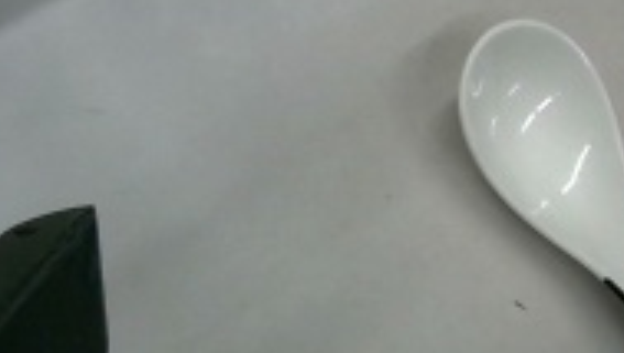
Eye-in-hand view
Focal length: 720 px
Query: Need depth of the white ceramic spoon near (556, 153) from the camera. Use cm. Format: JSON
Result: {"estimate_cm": 18.1}
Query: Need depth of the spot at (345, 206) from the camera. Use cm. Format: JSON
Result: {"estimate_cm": 18.1}
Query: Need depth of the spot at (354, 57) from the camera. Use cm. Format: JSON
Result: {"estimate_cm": 19.4}
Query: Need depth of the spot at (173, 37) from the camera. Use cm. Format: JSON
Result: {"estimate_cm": 18.7}
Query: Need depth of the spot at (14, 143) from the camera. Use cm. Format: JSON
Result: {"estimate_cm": 17.3}
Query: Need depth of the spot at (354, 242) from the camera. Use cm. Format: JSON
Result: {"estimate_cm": 17.9}
